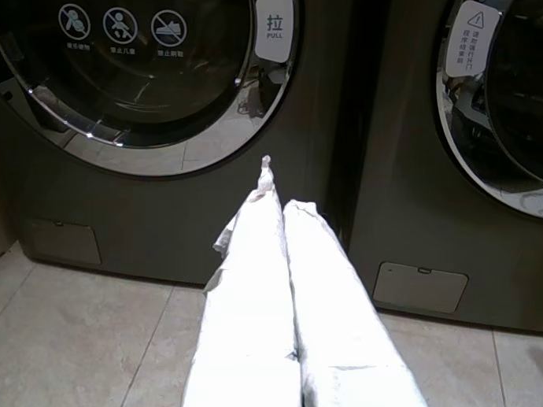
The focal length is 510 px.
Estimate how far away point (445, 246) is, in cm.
92.1
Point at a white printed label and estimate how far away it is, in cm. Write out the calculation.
Position in the image: (476, 20)
Endpoints: (449, 35), (489, 46)
Span in the image = sqrt((489 - 449)**2 + (46 - 35)**2) = 41 px
True span ~ 5.6 cm
Depth = focal length * true span / span in the image = 510 * 5.6 / 41 = 69.7 cm
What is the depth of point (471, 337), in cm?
102.3
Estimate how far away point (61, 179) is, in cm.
100.0
